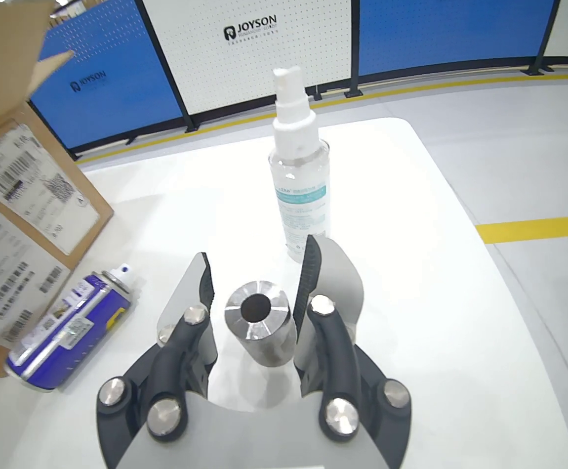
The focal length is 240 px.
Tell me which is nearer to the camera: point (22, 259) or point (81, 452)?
point (81, 452)

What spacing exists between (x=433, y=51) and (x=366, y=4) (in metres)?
0.66

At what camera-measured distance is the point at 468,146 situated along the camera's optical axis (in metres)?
1.33

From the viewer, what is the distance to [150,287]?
0.23 m

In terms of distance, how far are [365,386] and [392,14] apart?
8.070 ft

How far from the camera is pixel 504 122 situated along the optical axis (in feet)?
4.68

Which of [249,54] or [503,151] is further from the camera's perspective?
[249,54]

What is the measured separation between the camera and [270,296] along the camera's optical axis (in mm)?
118

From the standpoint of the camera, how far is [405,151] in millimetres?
295

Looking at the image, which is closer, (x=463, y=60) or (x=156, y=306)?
(x=156, y=306)

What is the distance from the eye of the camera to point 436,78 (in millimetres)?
1994

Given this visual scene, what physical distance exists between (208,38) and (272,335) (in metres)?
2.46

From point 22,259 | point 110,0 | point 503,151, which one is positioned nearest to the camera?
point 22,259

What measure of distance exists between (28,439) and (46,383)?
5.0cm

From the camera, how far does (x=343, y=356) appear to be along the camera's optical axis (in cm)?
6.9

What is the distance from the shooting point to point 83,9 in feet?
5.24

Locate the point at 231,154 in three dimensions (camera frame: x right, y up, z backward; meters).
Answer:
(-0.082, 0.122, -0.372)

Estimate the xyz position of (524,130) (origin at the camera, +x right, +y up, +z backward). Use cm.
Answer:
(136.9, 59.0, -134.5)

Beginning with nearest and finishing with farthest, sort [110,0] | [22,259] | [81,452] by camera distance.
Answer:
[81,452] < [22,259] < [110,0]

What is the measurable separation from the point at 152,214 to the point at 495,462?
1.220ft

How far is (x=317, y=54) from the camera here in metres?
1.93

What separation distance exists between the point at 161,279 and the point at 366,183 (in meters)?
0.24

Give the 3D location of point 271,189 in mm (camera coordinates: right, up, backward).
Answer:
(-15, 52, -292)
